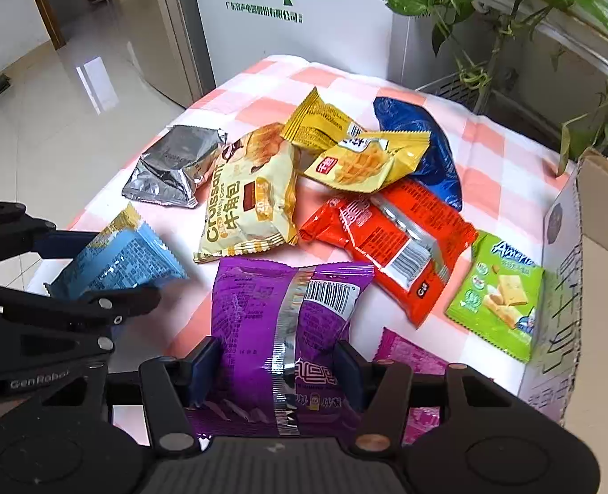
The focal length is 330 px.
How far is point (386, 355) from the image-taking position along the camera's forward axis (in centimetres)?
18.0

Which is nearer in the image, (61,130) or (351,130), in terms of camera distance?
(351,130)

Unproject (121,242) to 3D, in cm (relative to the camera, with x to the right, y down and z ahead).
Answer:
(-10.8, -0.4, 17.8)

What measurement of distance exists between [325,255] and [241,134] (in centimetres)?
16.3

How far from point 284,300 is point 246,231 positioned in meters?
0.074

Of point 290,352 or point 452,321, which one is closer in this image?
point 290,352

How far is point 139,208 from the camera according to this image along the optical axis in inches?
10.21

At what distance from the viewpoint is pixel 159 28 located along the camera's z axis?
2.104 feet

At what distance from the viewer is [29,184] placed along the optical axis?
2.481 feet

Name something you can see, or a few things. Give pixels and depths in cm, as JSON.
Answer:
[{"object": "purple foil packet", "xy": [285, 320], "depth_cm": 13.1}]

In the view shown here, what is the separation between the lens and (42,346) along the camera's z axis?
89 mm

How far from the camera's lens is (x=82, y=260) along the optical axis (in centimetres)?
17.1

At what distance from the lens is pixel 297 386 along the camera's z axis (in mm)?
118

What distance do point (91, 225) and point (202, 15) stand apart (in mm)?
624

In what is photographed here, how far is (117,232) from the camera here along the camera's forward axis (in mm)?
181

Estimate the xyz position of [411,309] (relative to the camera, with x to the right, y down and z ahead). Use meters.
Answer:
(0.065, 0.037, 0.192)

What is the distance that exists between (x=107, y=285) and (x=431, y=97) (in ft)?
1.328

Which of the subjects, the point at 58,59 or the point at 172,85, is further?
the point at 58,59
